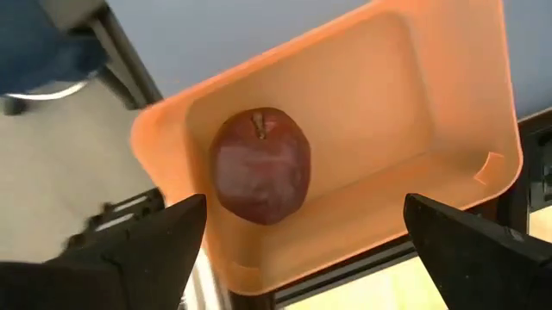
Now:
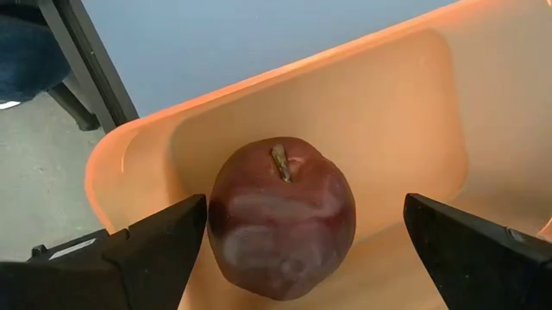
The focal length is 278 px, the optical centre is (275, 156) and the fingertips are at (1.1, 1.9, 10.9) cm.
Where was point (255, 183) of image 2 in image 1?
[239, 141]
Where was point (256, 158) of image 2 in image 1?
[241, 123]
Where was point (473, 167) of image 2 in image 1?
[438, 126]
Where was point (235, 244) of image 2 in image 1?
[225, 181]
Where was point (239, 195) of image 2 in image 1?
[227, 149]
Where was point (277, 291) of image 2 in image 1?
[260, 217]
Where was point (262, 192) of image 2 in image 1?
[244, 146]
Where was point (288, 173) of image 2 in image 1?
[263, 133]
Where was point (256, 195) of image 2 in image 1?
[239, 148]
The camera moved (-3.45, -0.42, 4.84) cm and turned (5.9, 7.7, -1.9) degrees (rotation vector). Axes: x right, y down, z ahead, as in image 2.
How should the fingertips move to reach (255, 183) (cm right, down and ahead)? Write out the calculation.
Same point in image 1: (239, 141)
Lens distortion: small
Without the rotation = (239, 141) rotated by (-5.9, -7.7, 1.9) degrees = (200, 168)
Shift in x = 200 − 255 = -55 px
Pixels from centre = 200 − 275 = -75 px
Depth = (focal length × move right − pixels from centre × move ahead) ÷ shift = (278 × (-3.45) − (-75) × 4.84) ÷ (-55) = (-959.1 − (-363)) ÷ (-55) = -596.1 ÷ (-55) = 10.8 cm
Right of the camera = (x − centre x) × depth ÷ focal length = (255 − 275) × 10.8 ÷ 278 = -0.8 cm
Down from the camera = (y − centre y) × depth ÷ focal length = (183 − 156) × 10.8 ÷ 278 = 1.0 cm
Offset = (right, down, depth) − fingertips = (-0.8, 1.0, 10.8) − (1.1, 1.9, 10.9) = (-1.9, -0.9, -0.1) cm
Would closing now pinch that exact spot? yes
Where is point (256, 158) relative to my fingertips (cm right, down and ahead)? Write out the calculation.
Same point in image 1: (241, 123)
Lens distortion: small
Without the rotation = (241, 123) rotated by (-5.9, -7.7, 1.9) degrees = (203, 150)
Shift in x = 203 − 256 = -53 px
Pixels from centre = 203 − 275 = -72 px
Depth = (focal length × move right − pixels from centre × move ahead) ÷ shift = (278 × (-3.45) − (-72) × 4.84) ÷ (-53) = (-959.1 − (-348.48)) ÷ (-53) = -610.62 ÷ (-53) = 11.5 cm
Right of the camera = (x − centre x) × depth ÷ focal length = (256 − 275) × 11.5 ÷ 278 = -0.8 cm
Down from the camera = (y − centre y) × depth ÷ focal length = (158 − 156) × 11.5 ÷ 278 = 0.1 cm
Offset = (right, down, depth) − fingertips = (-0.8, 0.1, 11.5) − (1.1, 1.9, 10.9) = (-1.9, -1.8, 0.6) cm
Would closing now pinch that exact spot? maybe
